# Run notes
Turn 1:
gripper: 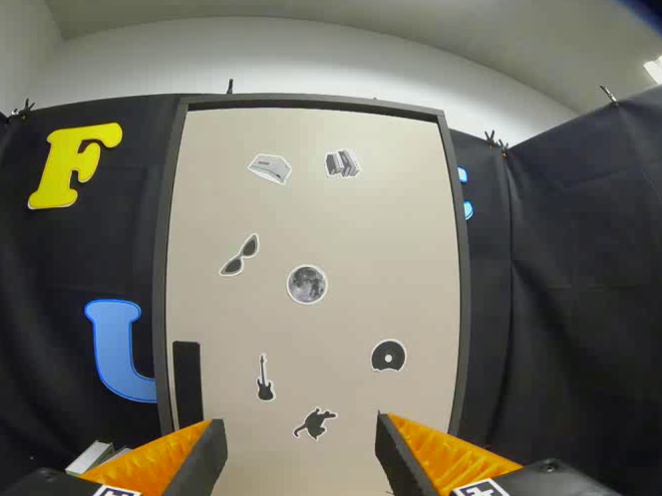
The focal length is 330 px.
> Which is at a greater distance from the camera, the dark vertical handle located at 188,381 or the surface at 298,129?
The surface at 298,129.
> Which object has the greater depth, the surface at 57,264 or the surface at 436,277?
The surface at 57,264.
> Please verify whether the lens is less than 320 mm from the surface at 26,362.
No.
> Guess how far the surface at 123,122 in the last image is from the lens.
786 mm.
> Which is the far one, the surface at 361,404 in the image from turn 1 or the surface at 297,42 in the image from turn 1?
The surface at 297,42 in the image from turn 1.
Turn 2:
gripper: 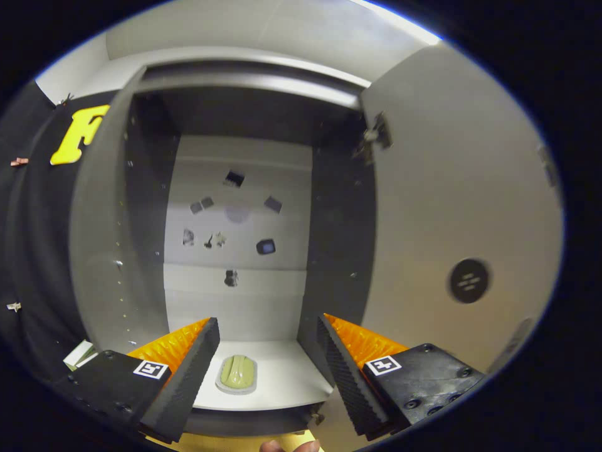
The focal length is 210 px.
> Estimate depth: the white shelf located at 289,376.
312 mm.
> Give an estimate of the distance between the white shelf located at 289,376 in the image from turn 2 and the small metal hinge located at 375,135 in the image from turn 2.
516 mm.
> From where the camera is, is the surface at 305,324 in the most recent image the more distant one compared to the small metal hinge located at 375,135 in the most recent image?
Yes.
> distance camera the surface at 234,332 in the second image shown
428 mm.
